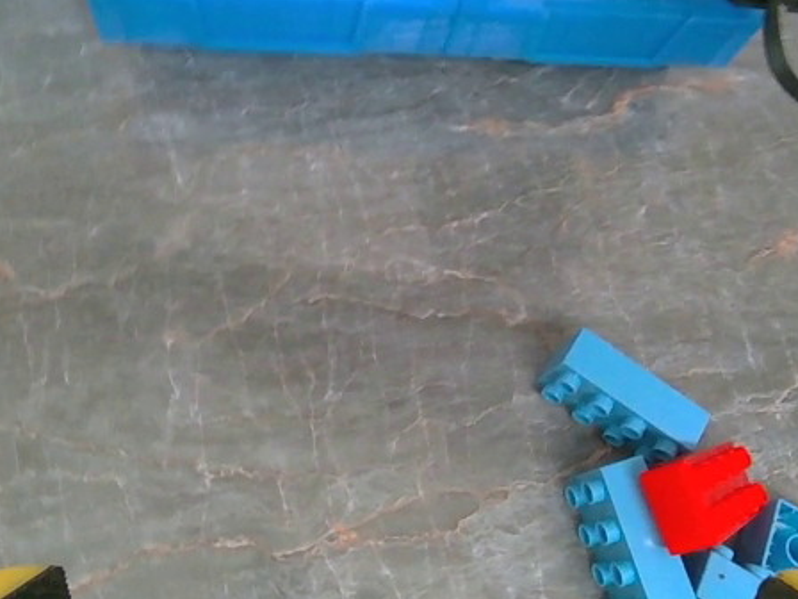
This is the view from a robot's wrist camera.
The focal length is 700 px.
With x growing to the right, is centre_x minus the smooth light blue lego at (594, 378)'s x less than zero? yes
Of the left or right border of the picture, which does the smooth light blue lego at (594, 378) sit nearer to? right
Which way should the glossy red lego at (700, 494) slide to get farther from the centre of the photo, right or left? right
